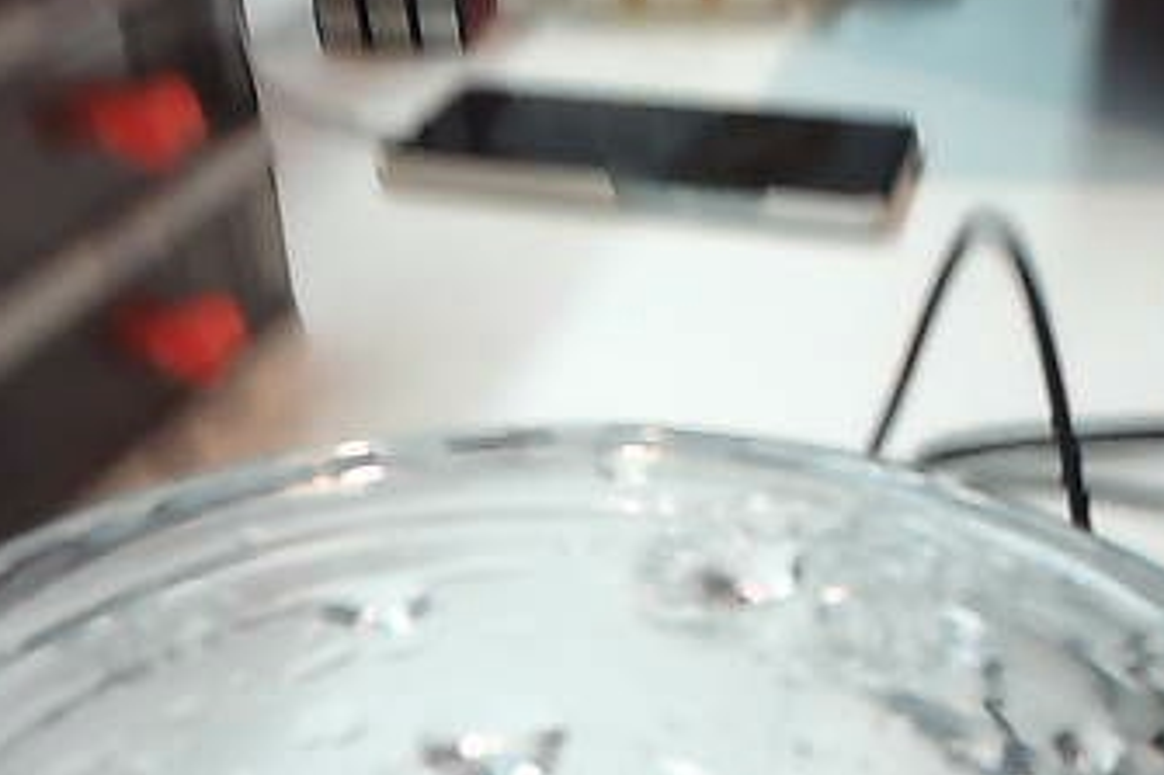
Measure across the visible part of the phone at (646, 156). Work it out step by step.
Actual size ~ 15.9 cm
Opposite edges: (412, 138), (914, 177)
Size in the image = sqrt((914 - 412)**2 + (177 - 138)**2) = 504 px
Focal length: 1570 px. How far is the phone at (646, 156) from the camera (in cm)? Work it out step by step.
Depth = focal length * actual size / size in the image = 1570 * 15.9 / 504 = 49.5 cm
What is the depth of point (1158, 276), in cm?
44.8
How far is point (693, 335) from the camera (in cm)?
41.5
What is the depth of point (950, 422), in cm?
38.2
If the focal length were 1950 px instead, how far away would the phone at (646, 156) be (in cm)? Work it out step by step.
Depth = focal length * actual size / size in the image = 1950 * 15.9 / 504 = 61.5 cm
